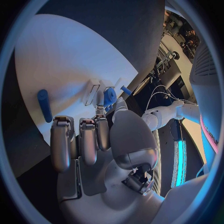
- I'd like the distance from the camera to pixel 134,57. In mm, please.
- 155 mm.
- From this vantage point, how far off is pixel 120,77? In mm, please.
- 188 mm.
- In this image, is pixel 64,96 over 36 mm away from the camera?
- Yes.
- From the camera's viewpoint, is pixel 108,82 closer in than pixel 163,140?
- Yes.
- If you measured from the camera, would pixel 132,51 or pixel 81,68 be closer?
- Pixel 81,68.
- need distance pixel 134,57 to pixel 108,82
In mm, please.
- 107 mm.
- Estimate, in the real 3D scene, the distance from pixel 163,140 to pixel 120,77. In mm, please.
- 2733 mm.
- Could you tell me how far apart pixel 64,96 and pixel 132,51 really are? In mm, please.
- 173 mm.
